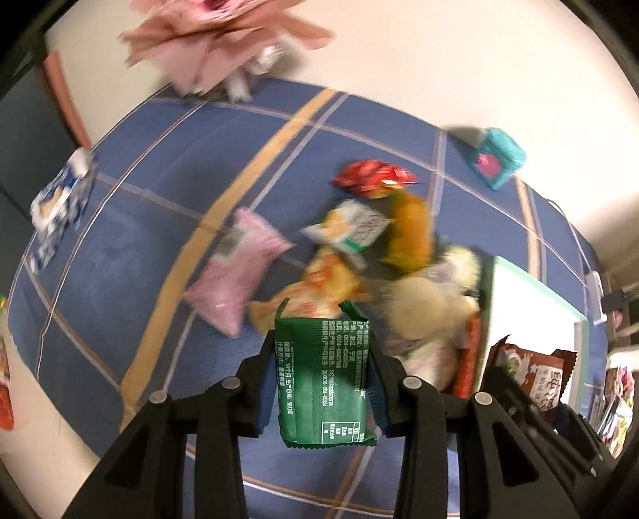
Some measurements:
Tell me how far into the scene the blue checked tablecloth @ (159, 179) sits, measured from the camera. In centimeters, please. 28.0 centimeters.
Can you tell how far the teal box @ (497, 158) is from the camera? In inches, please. 11.1 inches.
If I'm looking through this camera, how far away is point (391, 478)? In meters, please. 0.172 meters.
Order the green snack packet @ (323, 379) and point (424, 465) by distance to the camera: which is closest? Point (424, 465).
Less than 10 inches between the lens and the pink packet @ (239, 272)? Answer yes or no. Yes.
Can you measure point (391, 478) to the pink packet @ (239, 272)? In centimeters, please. 25.2 centimeters.
